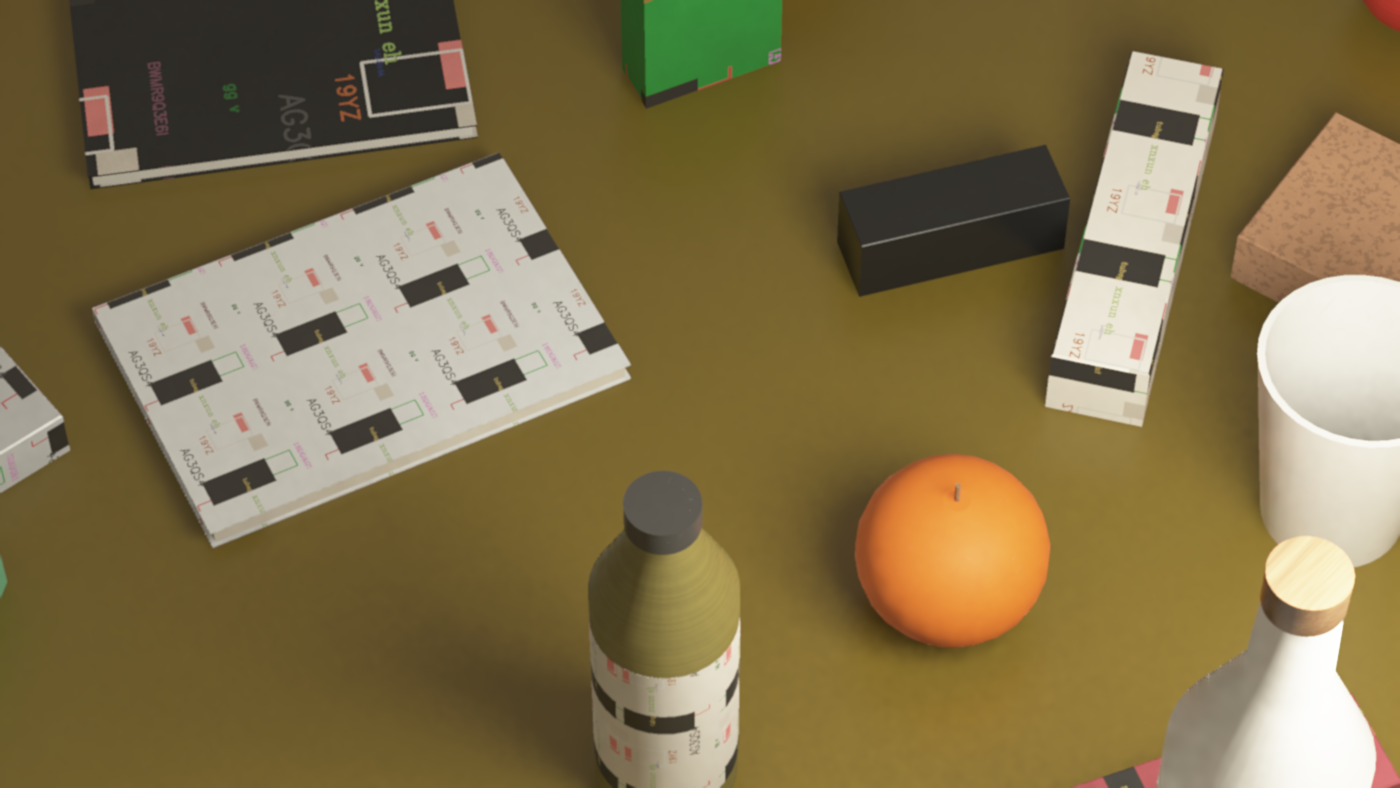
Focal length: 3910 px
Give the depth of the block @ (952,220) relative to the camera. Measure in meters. 1.76 metres.
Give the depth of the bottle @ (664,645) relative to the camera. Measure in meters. 1.51 metres.
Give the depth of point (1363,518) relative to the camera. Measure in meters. 1.65 metres.
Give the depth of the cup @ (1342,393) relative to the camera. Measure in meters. 1.70 metres.
